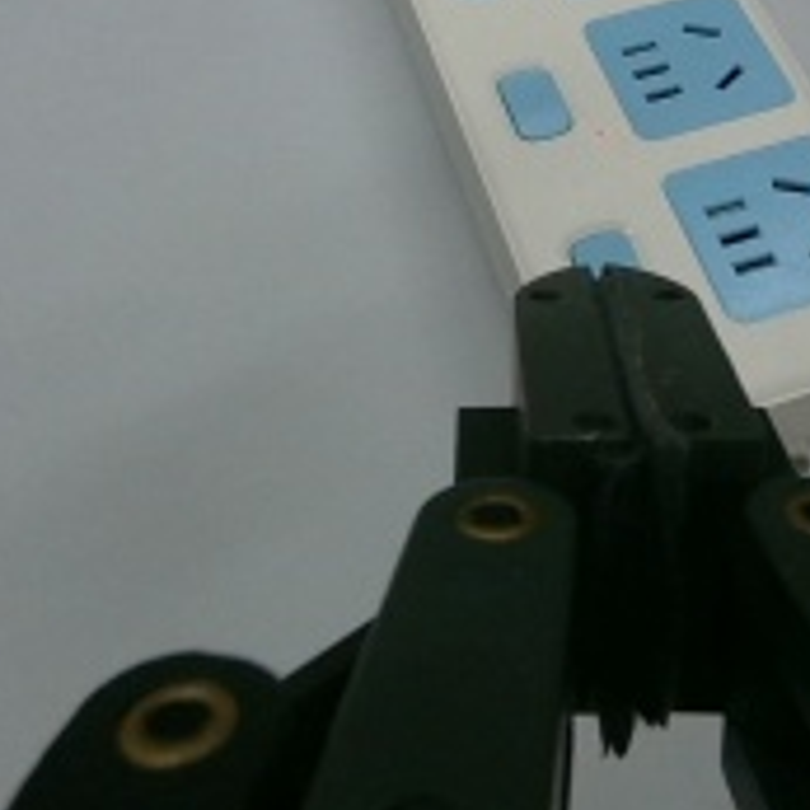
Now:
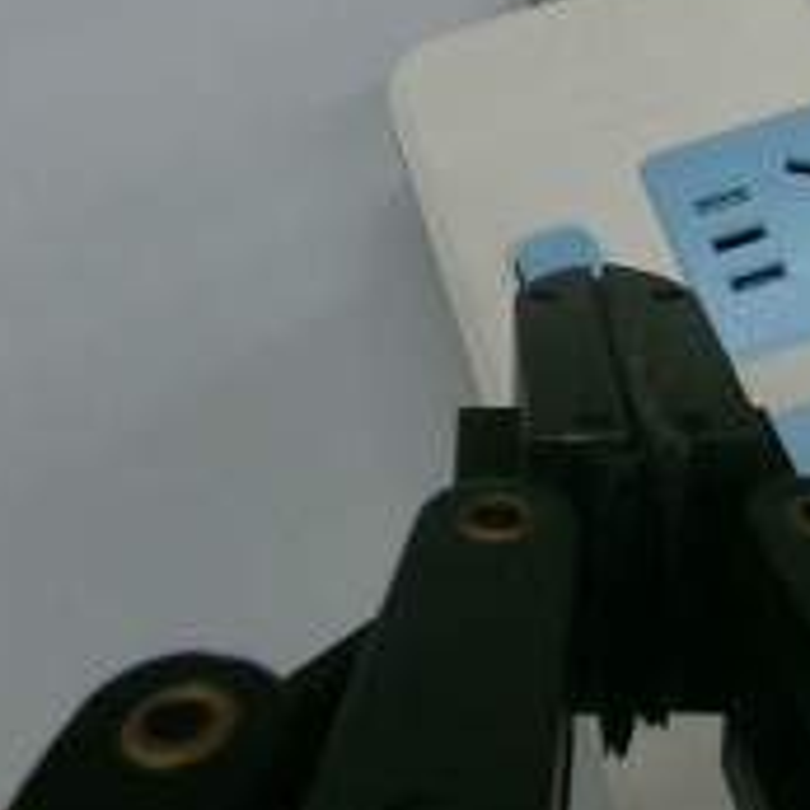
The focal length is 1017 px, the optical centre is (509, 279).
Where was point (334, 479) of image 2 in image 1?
[319, 112]
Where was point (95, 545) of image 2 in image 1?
[156, 149]
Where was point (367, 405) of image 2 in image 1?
[341, 72]
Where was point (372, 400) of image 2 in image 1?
[344, 70]
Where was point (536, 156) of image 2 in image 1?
out of view
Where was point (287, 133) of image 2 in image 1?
out of view
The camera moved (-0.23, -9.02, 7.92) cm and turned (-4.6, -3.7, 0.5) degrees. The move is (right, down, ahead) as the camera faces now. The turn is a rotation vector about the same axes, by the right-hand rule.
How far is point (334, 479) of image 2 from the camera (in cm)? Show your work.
Same point in image 1: (319, 112)
Lens distortion: small
Corrected for the turn = (319, 112) rotated by (4.6, 3.7, -0.5) degrees = (382, 30)
Disparity in y = 30 - 479 = -449 px
Pixels from centre = 30 - 279 = -249 px
Depth = (focal length * move down - pixels from centre * move ahead) / disparity = (1017 * (-9.02) - (-249) * 7.92) / (-449) = (-9173.34 - (-1972.08)) / (-449) = -7201.26 / (-449) = 16.0 cm
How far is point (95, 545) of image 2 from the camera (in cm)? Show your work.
Same point in image 1: (156, 149)
Lens distortion: small
Corrected for the turn = (156, 149) rotated by (4.6, 3.7, -0.5) degrees = (222, 71)
Disparity in y = 71 - 545 = -474 px
Pixels from centre = 71 - 279 = -208 px
Depth = (focal length * move down - pixels from centre * move ahead) / disparity = (1017 * (-9.02) - (-208) * 7.92) / (-474) = (-9173.34 - (-1647.36)) / (-474) = -7525.98 / (-474) = 15.9 cm
